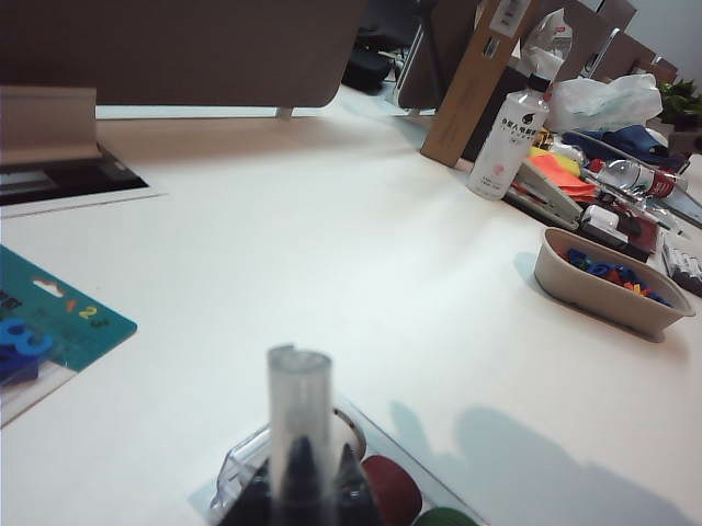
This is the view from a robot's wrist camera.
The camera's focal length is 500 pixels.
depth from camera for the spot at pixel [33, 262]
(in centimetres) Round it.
I'd estimate 34 cm.
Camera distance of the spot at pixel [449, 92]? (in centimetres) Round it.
Roughly 81 cm.
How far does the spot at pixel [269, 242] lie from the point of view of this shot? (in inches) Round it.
Looks like 18 in.
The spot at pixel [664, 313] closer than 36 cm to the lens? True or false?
false
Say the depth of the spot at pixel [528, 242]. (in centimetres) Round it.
It's about 70 cm away.
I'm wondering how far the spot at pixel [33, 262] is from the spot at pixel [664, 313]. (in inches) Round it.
Just about 24 in.
